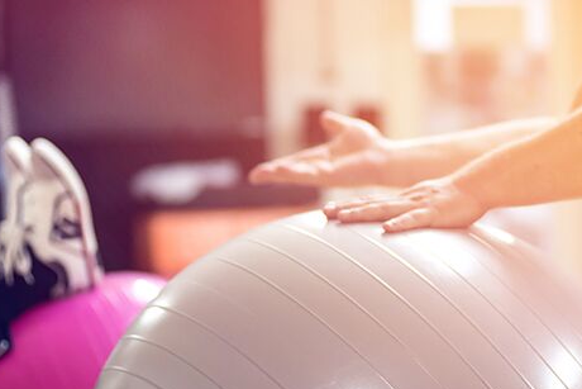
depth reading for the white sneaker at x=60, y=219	316 centimetres
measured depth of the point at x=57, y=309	309 centimetres
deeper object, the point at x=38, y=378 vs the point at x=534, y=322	The point at x=38, y=378
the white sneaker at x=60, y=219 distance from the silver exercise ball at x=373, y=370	115 centimetres
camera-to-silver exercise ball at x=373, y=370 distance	214 centimetres
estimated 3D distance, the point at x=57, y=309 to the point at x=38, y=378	16 centimetres
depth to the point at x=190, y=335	220 centimetres
